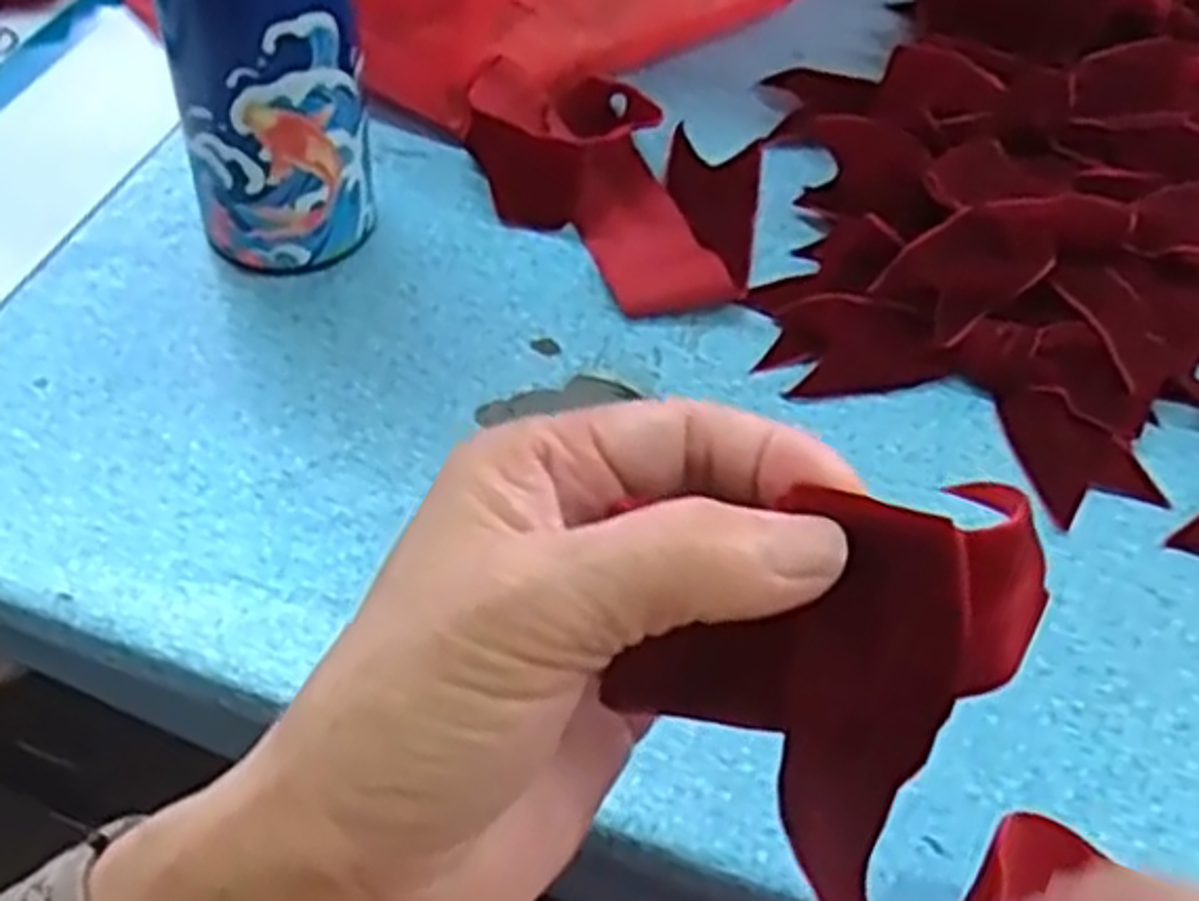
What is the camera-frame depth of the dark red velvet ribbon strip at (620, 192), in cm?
49.1
